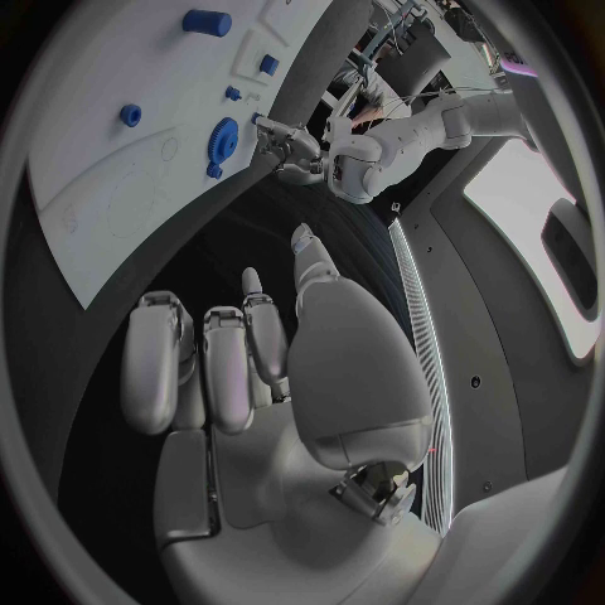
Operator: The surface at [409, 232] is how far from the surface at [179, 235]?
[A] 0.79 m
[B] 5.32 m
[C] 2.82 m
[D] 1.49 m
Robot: [C] 2.82 m
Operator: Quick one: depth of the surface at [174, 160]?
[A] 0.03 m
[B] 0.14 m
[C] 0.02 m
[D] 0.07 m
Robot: [B] 0.14 m
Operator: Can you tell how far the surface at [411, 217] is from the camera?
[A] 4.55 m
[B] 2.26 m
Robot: [B] 2.26 m
